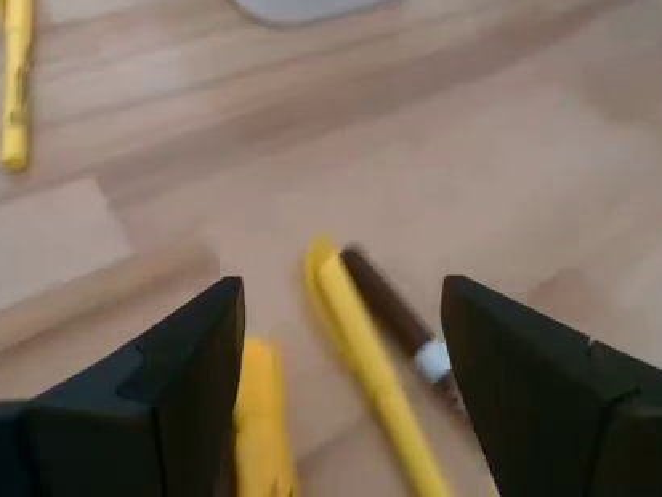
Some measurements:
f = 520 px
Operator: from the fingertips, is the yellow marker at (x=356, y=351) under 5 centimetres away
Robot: nope
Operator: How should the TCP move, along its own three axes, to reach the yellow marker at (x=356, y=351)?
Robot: 0.9 centimetres to the right, 5.4 centimetres down, 6.0 centimetres forward
